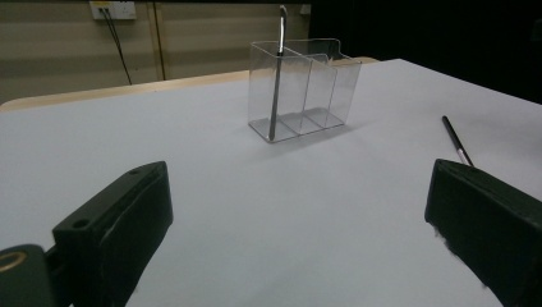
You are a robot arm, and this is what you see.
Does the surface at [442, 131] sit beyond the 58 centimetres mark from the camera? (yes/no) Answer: no
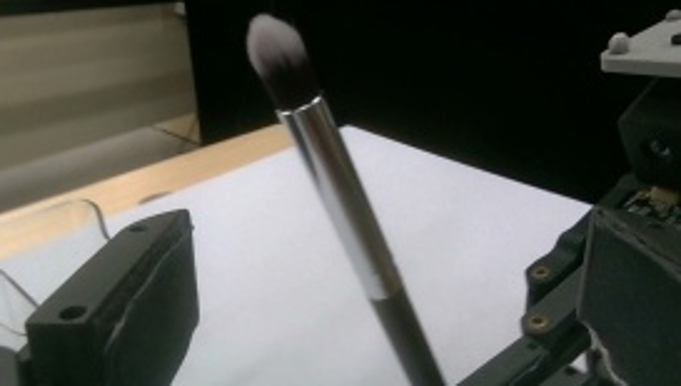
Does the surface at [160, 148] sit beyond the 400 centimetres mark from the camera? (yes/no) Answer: no
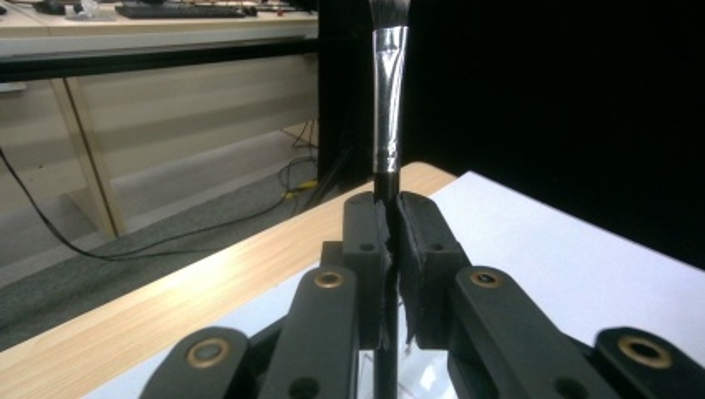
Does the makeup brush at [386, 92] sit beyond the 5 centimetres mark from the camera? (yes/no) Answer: yes
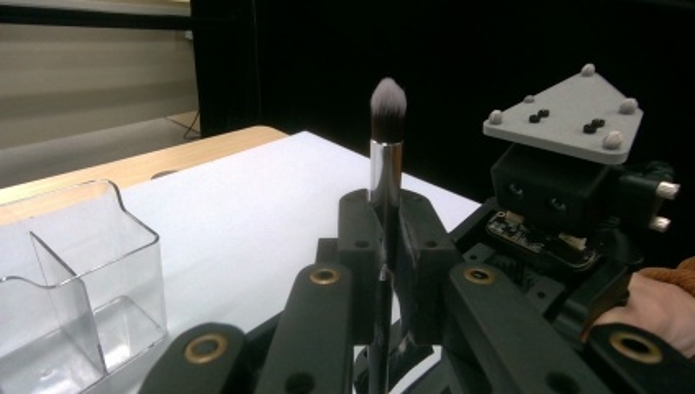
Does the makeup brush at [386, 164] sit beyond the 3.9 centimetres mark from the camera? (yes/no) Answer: yes
